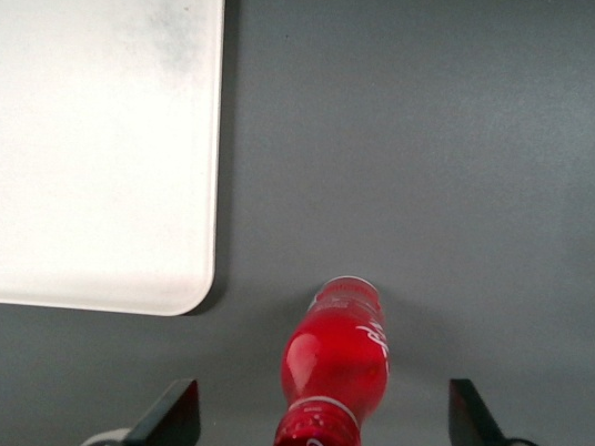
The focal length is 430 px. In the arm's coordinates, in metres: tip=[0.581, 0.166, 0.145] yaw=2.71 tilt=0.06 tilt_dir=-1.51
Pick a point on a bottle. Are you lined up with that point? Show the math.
Bottle: pixel (334, 362)
Going straight down, the gripper lands at: (319, 388)
Offset right in the image ~ 0.005 m
Offset up in the image ~ 0.002 m
Image right, in the arm's axes = (cos(yaw), sin(yaw)) = (cos(2.71), sin(2.71)) = (-0.908, 0.418)
Image up, in the arm's axes = (-sin(yaw), cos(yaw)) = (-0.418, -0.908)
Move = offset right * image right + offset up * image up = 0.005 * (-0.908, 0.418) + 0.002 * (-0.418, -0.908) = (-0.005, 0.000) m
Goal = tip + move = (0.581, 0.166) + (-0.005, 0.000) = (0.576, 0.166) m
Distance to move = sqrt((-0.005)**2 + 0.000**2) = 0.005 m
Lined up (within 0.02 m)? 0.005 < 0.02, so yes
